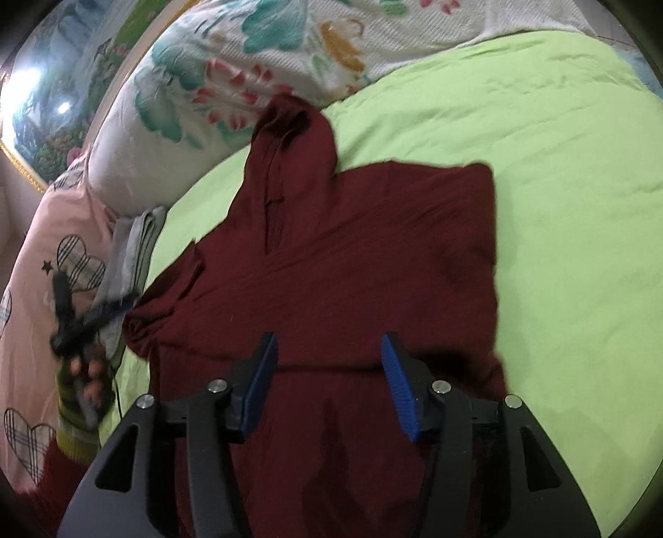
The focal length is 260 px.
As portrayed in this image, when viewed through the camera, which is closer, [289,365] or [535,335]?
[535,335]

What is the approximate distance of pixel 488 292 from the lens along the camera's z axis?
0.14 metres

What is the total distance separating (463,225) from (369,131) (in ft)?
0.75

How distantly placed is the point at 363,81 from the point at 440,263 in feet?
1.37

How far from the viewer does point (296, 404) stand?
0.20 meters

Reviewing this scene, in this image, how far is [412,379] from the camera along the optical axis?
0.268ft

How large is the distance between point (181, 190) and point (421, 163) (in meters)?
0.64

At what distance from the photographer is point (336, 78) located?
15.09 inches

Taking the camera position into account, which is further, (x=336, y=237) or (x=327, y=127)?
(x=327, y=127)

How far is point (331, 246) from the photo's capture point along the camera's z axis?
270mm

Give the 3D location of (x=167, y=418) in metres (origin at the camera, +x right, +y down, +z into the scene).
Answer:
(-0.052, 0.046, 0.060)

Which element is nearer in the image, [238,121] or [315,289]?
[315,289]

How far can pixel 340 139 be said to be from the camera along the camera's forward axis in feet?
1.16

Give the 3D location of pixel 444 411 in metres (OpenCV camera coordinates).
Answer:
(0.035, 0.042, 0.065)

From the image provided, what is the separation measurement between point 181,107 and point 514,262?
25.08 inches

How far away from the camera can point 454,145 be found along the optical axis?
9.31 inches

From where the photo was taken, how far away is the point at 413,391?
76 mm
